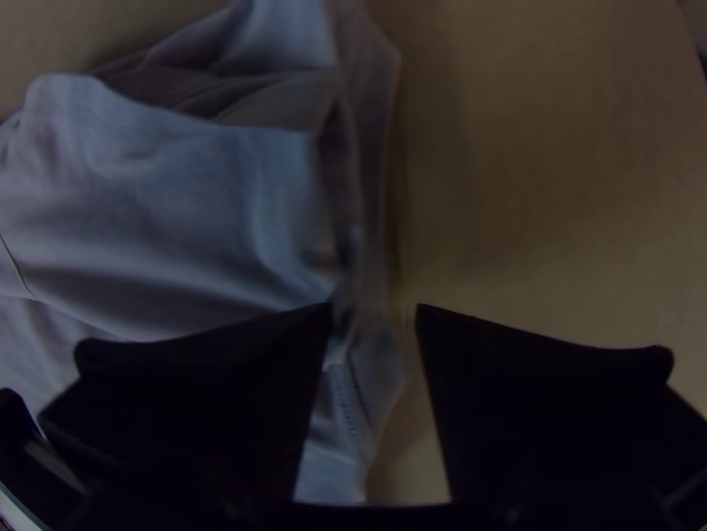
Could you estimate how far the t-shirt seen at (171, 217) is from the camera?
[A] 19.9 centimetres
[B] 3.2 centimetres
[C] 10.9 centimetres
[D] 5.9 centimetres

[C] 10.9 centimetres

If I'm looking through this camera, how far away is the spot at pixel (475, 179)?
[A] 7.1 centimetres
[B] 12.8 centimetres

[B] 12.8 centimetres

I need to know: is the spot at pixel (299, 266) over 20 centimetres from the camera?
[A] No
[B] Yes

[A] No

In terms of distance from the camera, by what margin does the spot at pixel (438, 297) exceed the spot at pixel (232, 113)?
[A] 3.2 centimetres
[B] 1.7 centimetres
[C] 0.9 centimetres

[A] 3.2 centimetres

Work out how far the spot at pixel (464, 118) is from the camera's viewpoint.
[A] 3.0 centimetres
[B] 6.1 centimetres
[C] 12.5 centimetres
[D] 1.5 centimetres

[C] 12.5 centimetres

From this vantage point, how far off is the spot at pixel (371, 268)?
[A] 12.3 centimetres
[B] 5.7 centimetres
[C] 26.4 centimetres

[A] 12.3 centimetres

